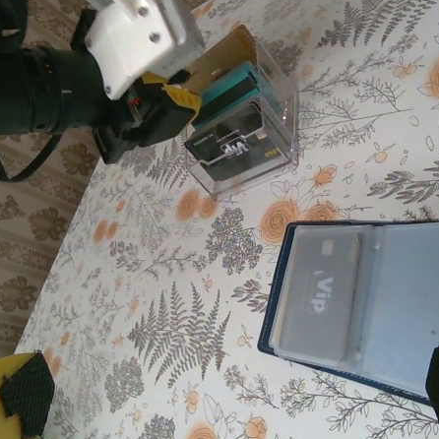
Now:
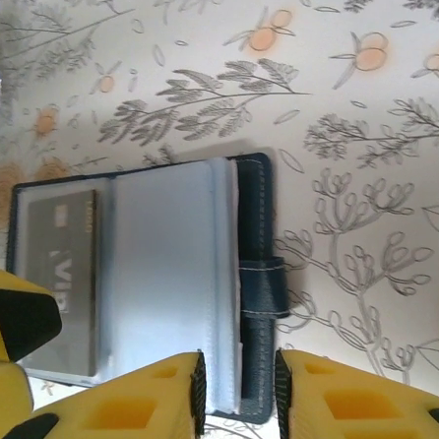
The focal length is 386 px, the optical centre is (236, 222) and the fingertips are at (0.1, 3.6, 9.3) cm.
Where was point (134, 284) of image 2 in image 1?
[390, 301]
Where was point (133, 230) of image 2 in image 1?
[392, 263]
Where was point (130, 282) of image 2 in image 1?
[385, 300]
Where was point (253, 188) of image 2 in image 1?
out of view
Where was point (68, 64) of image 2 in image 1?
[350, 139]
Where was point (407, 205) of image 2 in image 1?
out of view
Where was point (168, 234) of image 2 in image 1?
[425, 269]
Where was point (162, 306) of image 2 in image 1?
[414, 319]
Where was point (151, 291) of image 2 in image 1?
[404, 308]
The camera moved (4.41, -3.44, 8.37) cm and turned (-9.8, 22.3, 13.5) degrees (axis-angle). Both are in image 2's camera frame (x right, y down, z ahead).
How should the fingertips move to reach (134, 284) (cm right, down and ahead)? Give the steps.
Same point in image 1: (390, 301)
Lens distortion: small
Corrected for the turn = (390, 301) rotated by (9.8, -22.3, -13.5) degrees = (238, 213)
Shift in x = 238 - 134 = 104 px
Pixels from centre = 238 - 236 = 2 px
Depth = (focal length * move right - pixels from centre * move ahead) / shift = (386 * 4.41 - 2 * 8.37) / 104 = (1702.26 - 16.74) / 104 = 1685.52 / 104 = 16.2 cm
Right of the camera = (x - centre x) * depth / focal length = (134 - 236) * 16.2 / 386 = -4.3 cm
Down from the camera = (y - centre y) * depth / focal length = (284 - 222) * 16.2 / 386 = 2.6 cm
From the fingertips = (right, down, depth) - fingertips = (-4.3, 2.6, 16.2) - (0.1, 3.6, 9.3) = (-4.4, -1.0, 6.9) cm
Between the fingers? no
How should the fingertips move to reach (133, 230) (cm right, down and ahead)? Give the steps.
Same point in image 1: (392, 263)
Lens distortion: small
Corrected for the turn = (392, 263) rotated by (9.8, -22.3, -13.5) degrees = (232, 178)
Shift in x = 232 - 133 = 99 px
Pixels from centre = 232 - 236 = -4 px
Depth = (focal length * move right - pixels from centre * move ahead) / shift = (386 * 4.41 - (-4) * 8.37) / 99 = (1702.26 - (-33.48)) / 99 = 1735.74 / 99 = 17.5 cm
Right of the camera = (x - centre x) * depth / focal length = (133 - 236) * 17.5 / 386 = -4.7 cm
Down from the camera = (y - centre y) * depth / focal length = (230 - 222) * 17.5 / 386 = 0.4 cm
From the fingertips = (right, down, depth) - fingertips = (-4.7, 0.4, 17.5) - (0.1, 3.6, 9.3) = (-4.8, -3.2, 8.2) cm
Between the fingers? no
